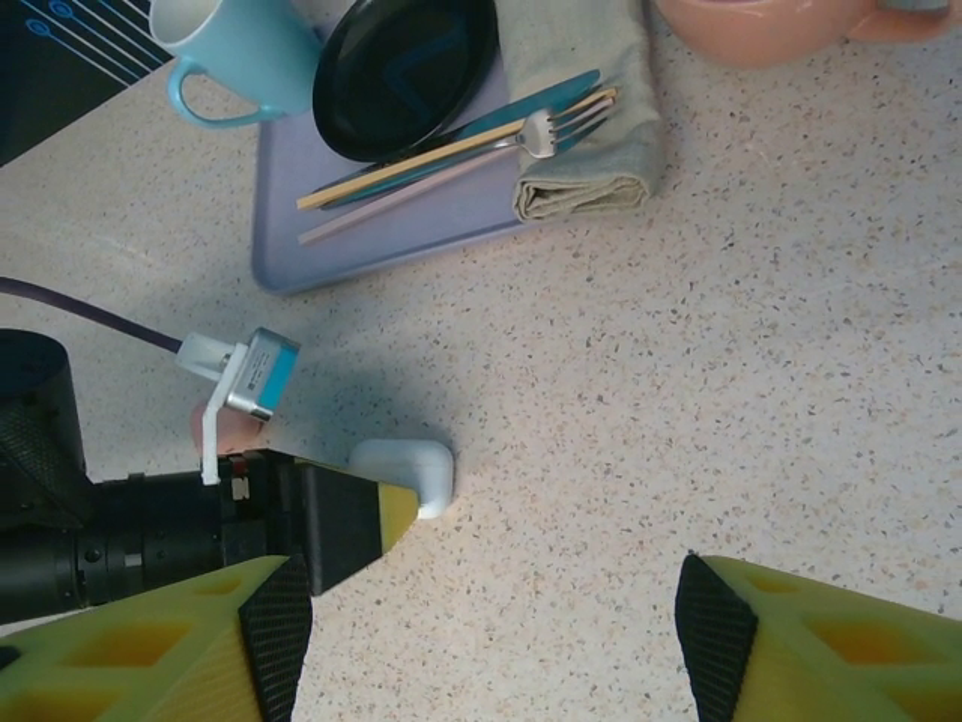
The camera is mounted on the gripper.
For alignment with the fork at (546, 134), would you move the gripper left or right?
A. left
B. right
B. right
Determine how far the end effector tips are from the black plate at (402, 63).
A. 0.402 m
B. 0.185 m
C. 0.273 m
A. 0.402 m
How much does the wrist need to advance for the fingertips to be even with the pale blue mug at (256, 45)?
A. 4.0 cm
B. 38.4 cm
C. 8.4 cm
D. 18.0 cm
B. 38.4 cm
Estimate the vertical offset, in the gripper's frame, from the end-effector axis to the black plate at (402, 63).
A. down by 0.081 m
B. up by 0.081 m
B. up by 0.081 m
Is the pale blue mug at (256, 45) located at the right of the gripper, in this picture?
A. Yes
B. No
B. No
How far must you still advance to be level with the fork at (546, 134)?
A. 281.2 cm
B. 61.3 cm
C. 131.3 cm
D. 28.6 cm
D. 28.6 cm
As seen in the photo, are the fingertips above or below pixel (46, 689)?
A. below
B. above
B. above
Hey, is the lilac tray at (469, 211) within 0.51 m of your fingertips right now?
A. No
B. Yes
B. Yes
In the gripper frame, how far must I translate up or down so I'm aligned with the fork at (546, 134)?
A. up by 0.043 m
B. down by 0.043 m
A. up by 0.043 m
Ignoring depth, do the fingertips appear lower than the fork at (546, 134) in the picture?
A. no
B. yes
B. yes
